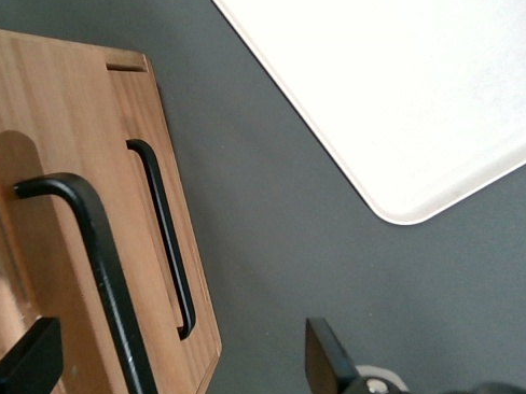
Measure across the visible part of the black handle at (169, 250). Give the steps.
Actual span ≈ 16.0 cm
Endpoints: (138, 139), (191, 330)
Span in pixels = √((191 - 138)² + (330 - 139)²) = 198 px
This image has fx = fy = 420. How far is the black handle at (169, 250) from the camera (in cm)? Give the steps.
Depth = focal length × actual span / span in pixels = 420 × 16.0 / 198 = 33.9 cm
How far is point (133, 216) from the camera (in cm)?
28.1
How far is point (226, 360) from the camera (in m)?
0.496
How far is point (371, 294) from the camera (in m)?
0.424
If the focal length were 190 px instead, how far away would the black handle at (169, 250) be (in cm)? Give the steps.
Depth = focal length × actual span / span in pixels = 190 × 16.0 / 198 = 15.4 cm
